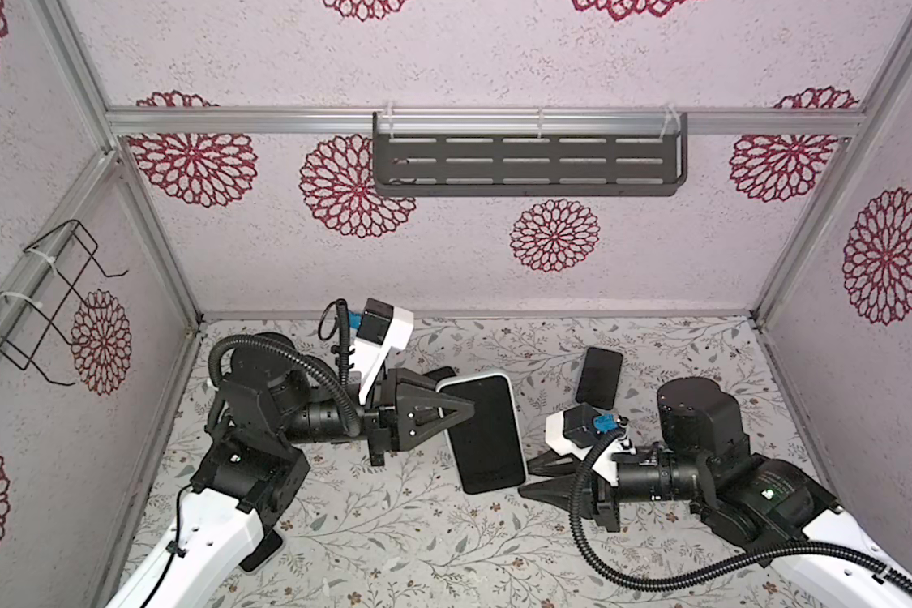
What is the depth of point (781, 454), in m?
1.035
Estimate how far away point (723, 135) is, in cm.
98.8
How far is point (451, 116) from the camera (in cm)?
93.1
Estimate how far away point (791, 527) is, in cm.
49.2
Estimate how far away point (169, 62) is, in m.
0.883
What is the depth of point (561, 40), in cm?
86.8
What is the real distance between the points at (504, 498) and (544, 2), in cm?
73.1
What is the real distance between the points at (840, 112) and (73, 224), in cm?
116.3
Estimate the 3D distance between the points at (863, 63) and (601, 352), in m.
0.598
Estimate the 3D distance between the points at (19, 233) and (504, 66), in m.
0.703
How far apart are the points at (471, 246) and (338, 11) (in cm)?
45.6
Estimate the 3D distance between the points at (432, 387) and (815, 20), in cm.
78.2
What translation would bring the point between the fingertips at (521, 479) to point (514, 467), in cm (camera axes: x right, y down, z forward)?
-1.0, -1.7, -2.3
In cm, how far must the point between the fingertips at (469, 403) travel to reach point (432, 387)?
4.0
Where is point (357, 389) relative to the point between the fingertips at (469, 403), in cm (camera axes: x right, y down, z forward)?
-10.6, -1.5, -3.9
